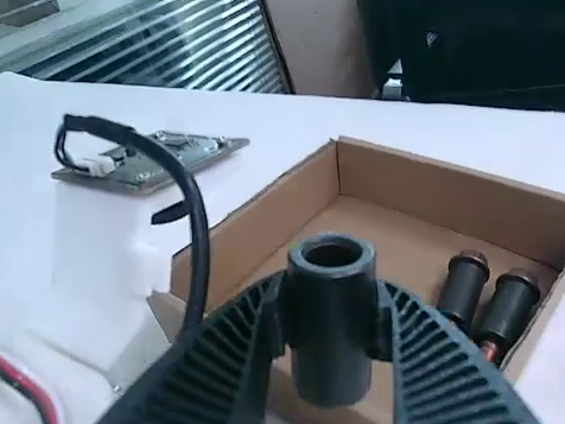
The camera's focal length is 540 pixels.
At its longest, the dark sleeve measures roughly forty-one millimetres.
The depth of the dark sleeve is one hundred seventeen millimetres.
Side to side, the width of the dark sleeve is about twenty-three millimetres.
